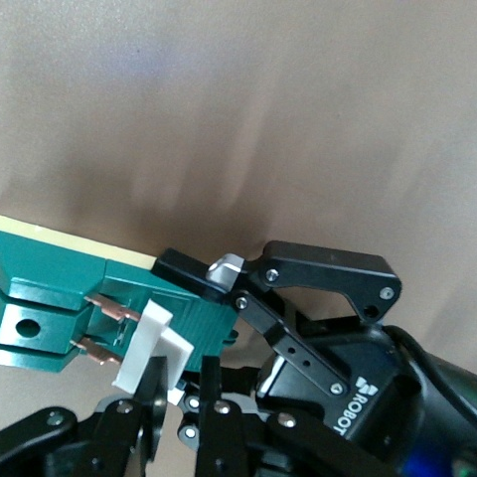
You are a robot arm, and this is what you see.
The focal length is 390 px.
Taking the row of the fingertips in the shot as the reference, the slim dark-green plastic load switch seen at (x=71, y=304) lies above it.
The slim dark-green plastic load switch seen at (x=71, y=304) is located 0.058 m from the end effector's fingertips.
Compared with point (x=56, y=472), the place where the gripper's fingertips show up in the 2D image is higher.
